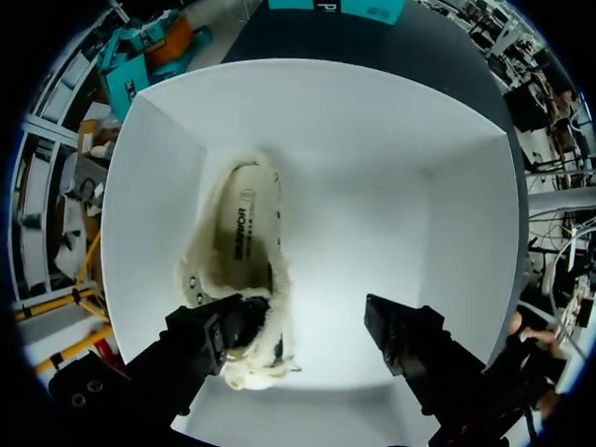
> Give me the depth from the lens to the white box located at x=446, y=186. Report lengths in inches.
approximately 7.2 in
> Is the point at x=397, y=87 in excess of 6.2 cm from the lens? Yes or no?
yes
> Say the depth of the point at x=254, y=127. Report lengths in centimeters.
approximately 16.7 cm
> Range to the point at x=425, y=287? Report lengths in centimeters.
approximately 20.6 cm
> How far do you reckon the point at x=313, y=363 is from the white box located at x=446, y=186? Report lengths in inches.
approximately 10.8 in
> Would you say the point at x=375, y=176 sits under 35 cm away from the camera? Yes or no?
yes
